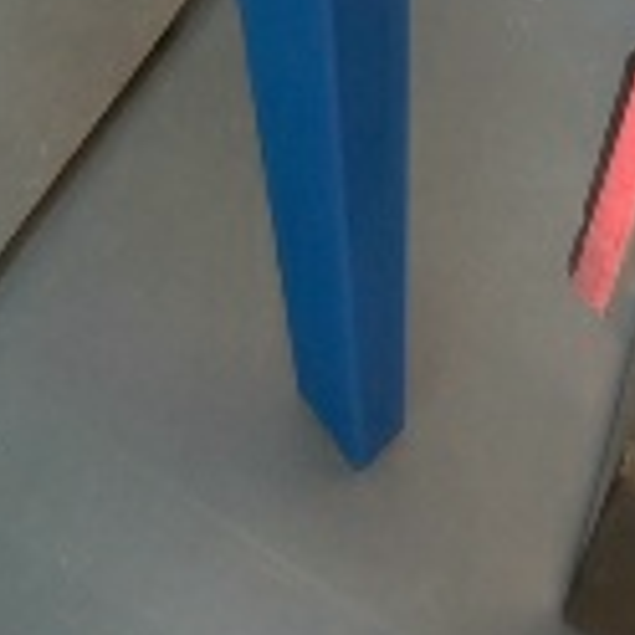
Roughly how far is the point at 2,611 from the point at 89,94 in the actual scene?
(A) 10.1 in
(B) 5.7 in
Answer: (B) 5.7 in
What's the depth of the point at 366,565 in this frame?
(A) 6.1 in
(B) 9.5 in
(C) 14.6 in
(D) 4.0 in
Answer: (B) 9.5 in
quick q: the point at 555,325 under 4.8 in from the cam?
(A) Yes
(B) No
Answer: (B) No
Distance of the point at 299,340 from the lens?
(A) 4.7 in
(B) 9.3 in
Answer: (B) 9.3 in
